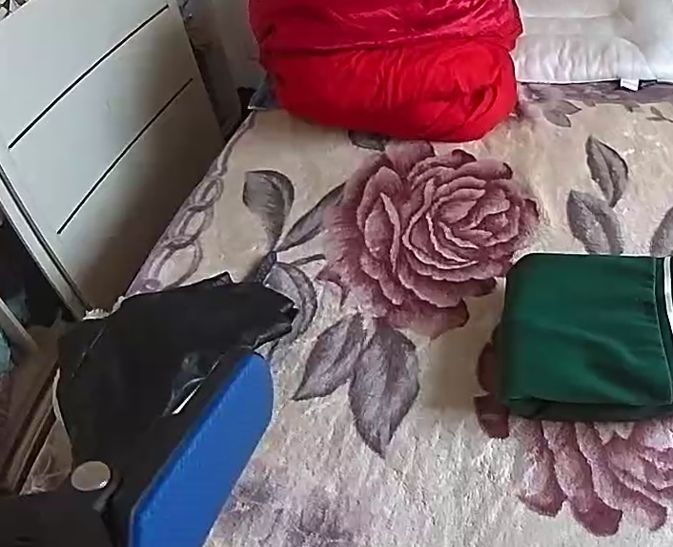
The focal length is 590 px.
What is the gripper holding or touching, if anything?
A black garment or cloth

How much more depth does pixel (162, 146) have than pixel (364, 174)?
66 cm, approximately.

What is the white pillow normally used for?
Resting the head on

The white pillow at pixel (600, 41) vs the black garment at pixel (171, 344), which is nearer the lens?
The black garment is nearer.

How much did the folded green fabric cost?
The photo doesn't show what the green fabric cost, so I can't tell.

How far are the black garment at pixel (171, 344) and the white pillow at pixel (600, 41) from each other?
It comes to 120 cm.

How far is the red quilt at pixel (390, 36) from where the picture was taken?
Somewhere near 115 cm.

